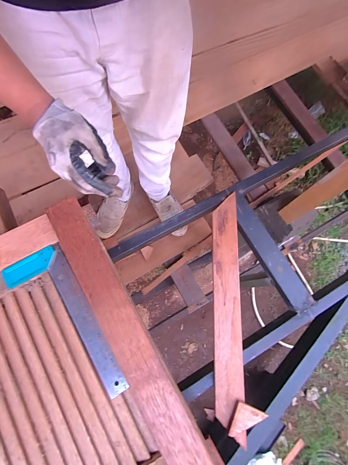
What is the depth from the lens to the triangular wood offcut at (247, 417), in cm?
46.9
